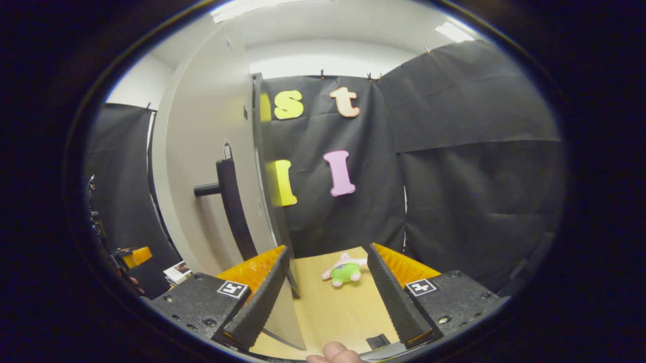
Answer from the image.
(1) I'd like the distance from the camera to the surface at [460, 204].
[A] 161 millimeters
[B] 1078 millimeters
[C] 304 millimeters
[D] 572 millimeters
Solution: [D]
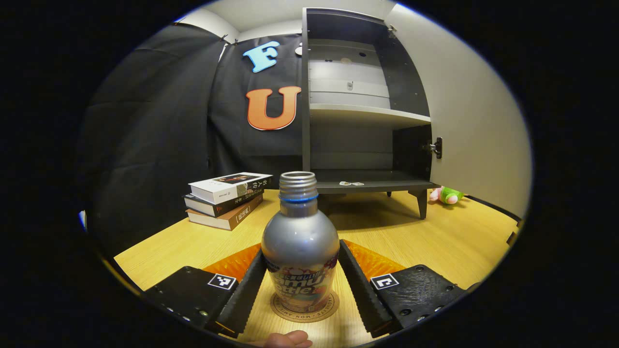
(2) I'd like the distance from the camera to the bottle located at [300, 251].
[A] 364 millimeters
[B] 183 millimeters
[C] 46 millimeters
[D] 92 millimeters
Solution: [D]
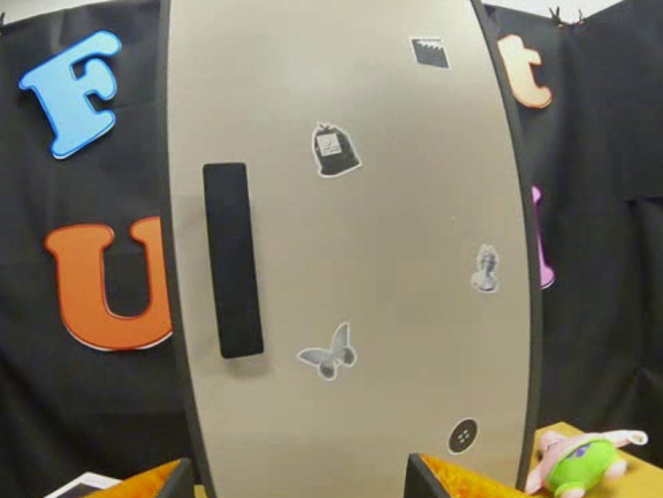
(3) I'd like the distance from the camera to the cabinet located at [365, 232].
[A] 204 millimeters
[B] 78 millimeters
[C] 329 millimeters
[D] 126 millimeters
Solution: [C]
